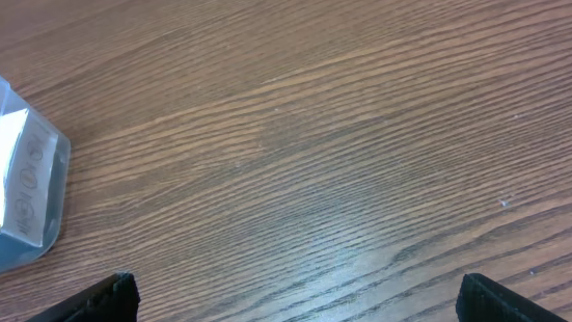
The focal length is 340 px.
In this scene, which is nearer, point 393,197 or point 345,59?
point 393,197

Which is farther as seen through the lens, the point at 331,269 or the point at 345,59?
the point at 345,59

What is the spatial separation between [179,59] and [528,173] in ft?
0.971

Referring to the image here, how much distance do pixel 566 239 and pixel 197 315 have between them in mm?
203

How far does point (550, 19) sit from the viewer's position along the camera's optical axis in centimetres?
25.2

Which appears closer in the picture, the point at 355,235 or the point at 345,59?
the point at 355,235

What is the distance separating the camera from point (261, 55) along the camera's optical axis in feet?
0.990

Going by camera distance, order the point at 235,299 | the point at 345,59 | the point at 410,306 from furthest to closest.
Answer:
1. the point at 345,59
2. the point at 235,299
3. the point at 410,306

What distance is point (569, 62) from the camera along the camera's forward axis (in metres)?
0.227

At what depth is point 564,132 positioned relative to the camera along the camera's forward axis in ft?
0.660

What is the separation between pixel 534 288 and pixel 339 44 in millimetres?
219

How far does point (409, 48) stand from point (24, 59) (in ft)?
1.362

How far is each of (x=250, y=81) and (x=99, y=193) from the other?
0.147m

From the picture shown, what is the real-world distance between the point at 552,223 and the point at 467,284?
129mm

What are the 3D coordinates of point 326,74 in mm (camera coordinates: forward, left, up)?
(271, -33, 69)

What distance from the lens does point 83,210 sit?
250mm

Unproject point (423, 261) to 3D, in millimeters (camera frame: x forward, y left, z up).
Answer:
(180, -74, -54)

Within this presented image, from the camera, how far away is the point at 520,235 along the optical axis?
17.6cm

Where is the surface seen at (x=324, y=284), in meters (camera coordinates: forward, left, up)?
(0.184, -0.021, -0.068)

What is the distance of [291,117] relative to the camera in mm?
255

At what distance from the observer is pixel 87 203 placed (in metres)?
0.253

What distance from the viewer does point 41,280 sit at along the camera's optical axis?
0.738 feet

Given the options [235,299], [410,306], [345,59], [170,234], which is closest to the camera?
[410,306]
